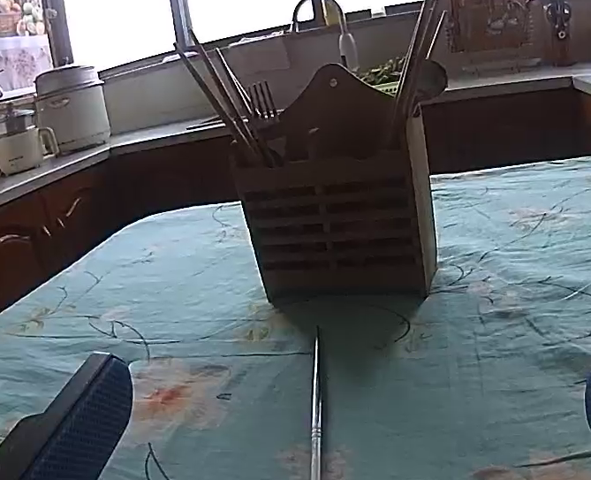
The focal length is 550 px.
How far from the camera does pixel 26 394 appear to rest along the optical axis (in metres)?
0.351

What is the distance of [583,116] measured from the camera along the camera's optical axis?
3.710ft

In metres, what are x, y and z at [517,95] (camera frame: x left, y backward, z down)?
(-0.542, -1.222, -0.353)

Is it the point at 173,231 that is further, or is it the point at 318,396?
the point at 173,231

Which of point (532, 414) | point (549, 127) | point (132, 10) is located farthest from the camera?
point (132, 10)

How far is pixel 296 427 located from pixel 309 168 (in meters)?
0.187

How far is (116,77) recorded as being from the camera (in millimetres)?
2052

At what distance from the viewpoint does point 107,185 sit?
62.26 inches

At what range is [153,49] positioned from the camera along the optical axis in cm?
217.1

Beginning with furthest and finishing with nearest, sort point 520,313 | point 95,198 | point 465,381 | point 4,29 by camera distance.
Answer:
point 4,29 → point 95,198 → point 520,313 → point 465,381

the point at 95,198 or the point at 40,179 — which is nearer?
the point at 40,179

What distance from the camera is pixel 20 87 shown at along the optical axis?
6.558 ft

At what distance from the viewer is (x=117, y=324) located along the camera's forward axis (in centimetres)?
44.2

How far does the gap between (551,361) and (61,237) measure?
4.391 ft

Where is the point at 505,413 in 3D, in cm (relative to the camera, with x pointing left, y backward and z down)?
(-10.1, -24.5, 8.7)

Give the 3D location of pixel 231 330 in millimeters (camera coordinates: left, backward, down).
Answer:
(48, -400, 67)

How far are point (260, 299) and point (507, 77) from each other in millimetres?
1183

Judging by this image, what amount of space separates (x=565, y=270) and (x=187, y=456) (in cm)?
28.7

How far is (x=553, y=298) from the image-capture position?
0.332m

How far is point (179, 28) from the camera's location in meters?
2.082

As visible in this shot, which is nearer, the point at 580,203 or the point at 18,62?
the point at 580,203

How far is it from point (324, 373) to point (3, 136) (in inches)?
58.01

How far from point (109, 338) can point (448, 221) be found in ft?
1.094
